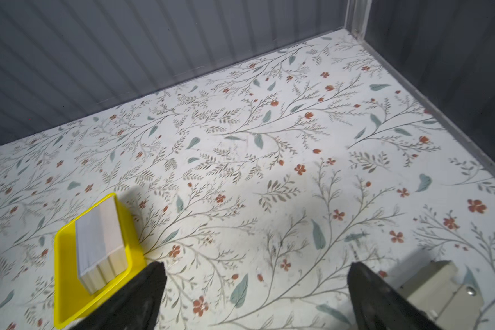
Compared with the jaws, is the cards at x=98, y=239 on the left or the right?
left

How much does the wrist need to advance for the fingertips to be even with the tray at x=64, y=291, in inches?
approximately 3.1 inches

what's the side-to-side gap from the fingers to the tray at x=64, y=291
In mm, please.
left 241 millimeters

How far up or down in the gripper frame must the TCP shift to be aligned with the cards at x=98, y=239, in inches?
down 3.9 inches

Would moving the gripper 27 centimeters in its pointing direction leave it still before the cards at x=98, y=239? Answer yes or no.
no

